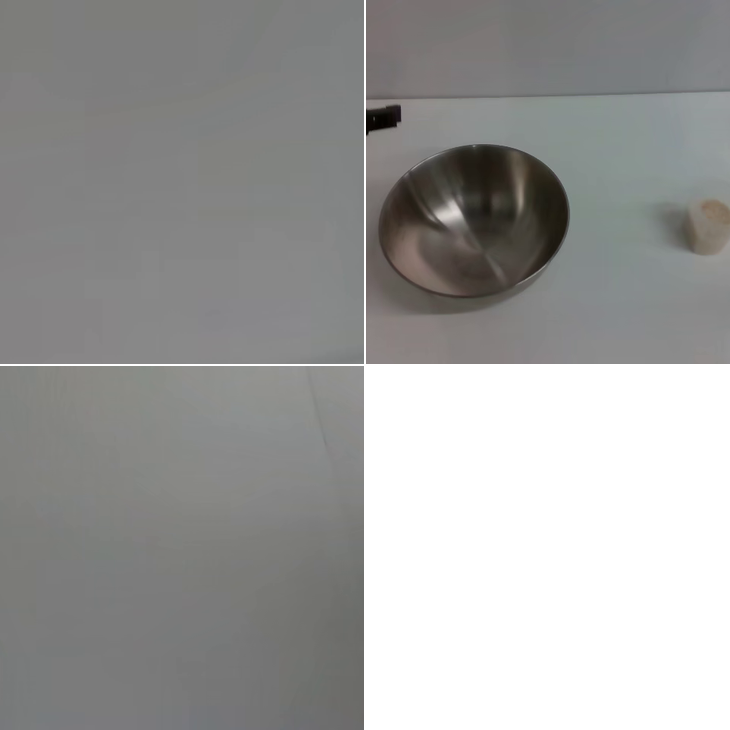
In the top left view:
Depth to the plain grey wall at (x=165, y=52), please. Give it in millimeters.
375 millimeters.

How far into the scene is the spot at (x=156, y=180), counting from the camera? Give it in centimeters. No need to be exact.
41 centimeters.

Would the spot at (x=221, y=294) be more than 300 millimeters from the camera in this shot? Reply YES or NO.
YES.

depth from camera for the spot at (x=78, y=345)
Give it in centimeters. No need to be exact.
46 centimeters.

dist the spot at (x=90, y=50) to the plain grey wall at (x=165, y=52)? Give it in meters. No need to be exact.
0.03 meters.

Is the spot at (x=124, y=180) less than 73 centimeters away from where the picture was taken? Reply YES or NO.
YES.

